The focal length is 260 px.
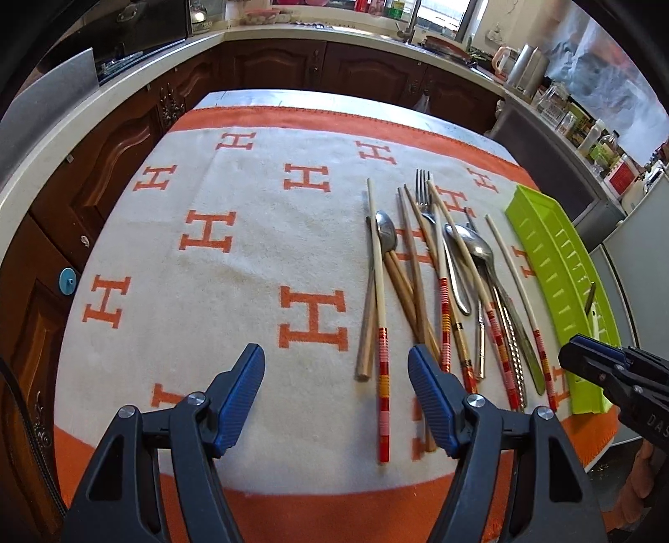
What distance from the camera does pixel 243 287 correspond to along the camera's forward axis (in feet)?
0.579

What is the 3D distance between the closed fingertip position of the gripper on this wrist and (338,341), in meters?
0.039

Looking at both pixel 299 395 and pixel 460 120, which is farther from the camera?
pixel 460 120

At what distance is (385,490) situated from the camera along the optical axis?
0.402 feet

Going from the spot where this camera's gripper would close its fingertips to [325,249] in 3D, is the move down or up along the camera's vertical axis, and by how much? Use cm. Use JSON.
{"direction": "up", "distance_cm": 6.2}

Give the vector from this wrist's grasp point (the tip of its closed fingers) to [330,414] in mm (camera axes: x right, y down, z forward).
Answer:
(-1, 46, 14)

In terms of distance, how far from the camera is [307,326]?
17.1cm

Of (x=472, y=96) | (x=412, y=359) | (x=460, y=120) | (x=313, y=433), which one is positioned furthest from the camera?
(x=460, y=120)

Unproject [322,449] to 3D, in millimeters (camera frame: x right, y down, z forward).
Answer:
(-6, 101, 133)

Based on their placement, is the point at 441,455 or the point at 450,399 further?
the point at 441,455

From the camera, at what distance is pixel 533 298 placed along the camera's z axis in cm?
22.4

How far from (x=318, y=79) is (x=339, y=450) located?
3.233 feet

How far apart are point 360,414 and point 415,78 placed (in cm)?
102.8

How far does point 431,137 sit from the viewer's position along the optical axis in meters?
0.355

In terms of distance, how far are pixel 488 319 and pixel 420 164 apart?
8.44 inches

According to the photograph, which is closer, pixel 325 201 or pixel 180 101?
pixel 325 201

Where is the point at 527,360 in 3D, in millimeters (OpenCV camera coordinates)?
(183, 72, 182)

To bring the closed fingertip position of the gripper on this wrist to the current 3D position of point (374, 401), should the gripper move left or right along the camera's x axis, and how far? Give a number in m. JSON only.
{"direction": "right", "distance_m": 0.027}

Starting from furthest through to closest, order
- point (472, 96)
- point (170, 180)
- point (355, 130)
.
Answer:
point (472, 96) → point (355, 130) → point (170, 180)

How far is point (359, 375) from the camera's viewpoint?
15.7cm

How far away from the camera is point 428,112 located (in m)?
0.789

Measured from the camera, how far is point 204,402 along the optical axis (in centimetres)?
7.1

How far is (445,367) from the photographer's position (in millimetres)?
161

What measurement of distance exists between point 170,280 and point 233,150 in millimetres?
174

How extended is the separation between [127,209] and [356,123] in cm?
32.7

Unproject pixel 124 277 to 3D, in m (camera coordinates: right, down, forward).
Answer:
(-0.172, -0.005, 0.161)

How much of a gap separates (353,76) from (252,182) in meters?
0.792
